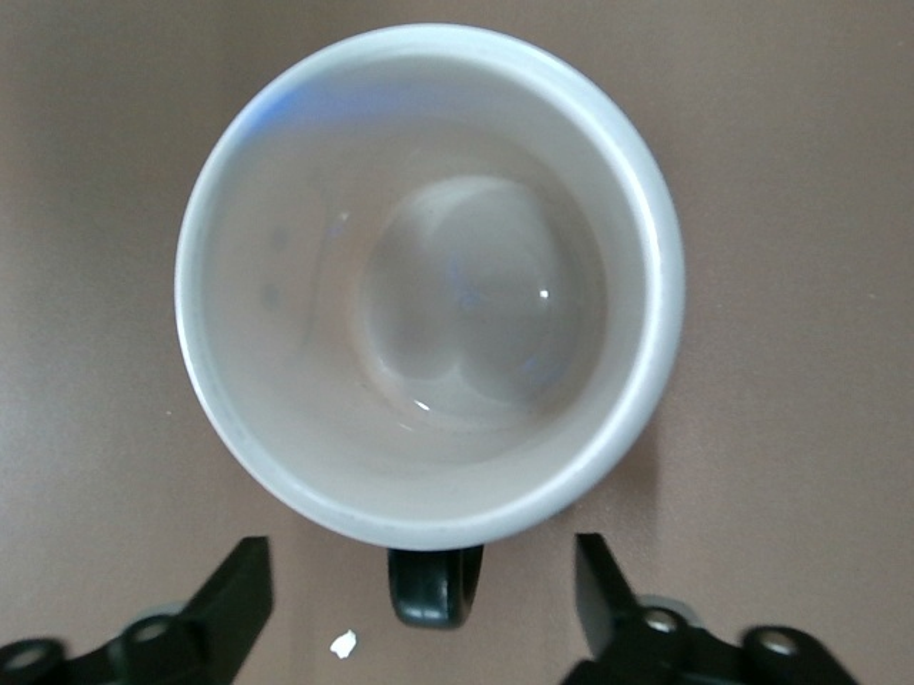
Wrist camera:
Relative to the white mug seen at 430,288, how far left/right, up/down and forward/back is the small white crumb seen at 344,642, using the camera's directions? No need to be exact.

Left 1 inch, down 5 inches, forward 0 inches.

Would the white mug be narrow enough to fit between fingers spread 1 inch apart? (yes/no)

No.

